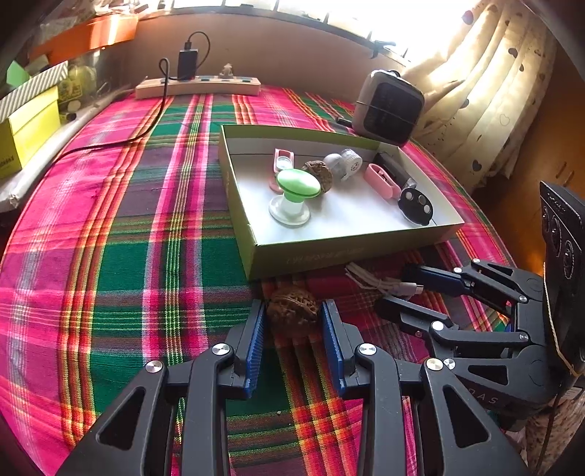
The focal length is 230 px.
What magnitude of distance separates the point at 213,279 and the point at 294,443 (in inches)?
4.22

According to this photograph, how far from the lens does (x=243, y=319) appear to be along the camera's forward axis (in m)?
0.123

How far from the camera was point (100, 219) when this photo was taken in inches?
5.12

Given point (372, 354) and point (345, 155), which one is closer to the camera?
point (372, 354)

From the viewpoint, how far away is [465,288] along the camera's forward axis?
0.433 feet

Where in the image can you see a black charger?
(187,64)

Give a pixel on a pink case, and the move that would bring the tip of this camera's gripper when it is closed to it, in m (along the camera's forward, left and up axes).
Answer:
(281,164), offset (0.050, 0.009, 0.106)

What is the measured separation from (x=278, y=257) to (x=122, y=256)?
10.8cm

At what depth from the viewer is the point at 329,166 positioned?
0.214 m

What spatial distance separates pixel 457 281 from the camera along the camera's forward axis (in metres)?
0.136

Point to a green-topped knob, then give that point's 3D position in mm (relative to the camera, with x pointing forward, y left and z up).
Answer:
(297,186), at (151, -3, 43)

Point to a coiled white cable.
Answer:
(378, 283)

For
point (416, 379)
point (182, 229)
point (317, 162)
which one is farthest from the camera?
point (317, 162)

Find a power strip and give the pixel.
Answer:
[199, 86]

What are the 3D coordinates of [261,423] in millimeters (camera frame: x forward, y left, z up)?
(89, 16, -89)

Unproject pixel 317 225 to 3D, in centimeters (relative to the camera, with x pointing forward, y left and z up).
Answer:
(18.0, -2.0, 1.9)

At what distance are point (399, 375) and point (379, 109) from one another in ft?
1.242

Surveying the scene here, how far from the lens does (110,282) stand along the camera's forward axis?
0.357ft

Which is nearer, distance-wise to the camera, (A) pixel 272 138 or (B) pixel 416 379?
(B) pixel 416 379

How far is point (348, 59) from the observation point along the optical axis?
45.9 centimetres

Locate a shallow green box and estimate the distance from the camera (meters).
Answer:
[314,252], 0.130 meters

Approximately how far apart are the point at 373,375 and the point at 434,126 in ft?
2.557

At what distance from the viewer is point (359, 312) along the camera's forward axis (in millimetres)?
144
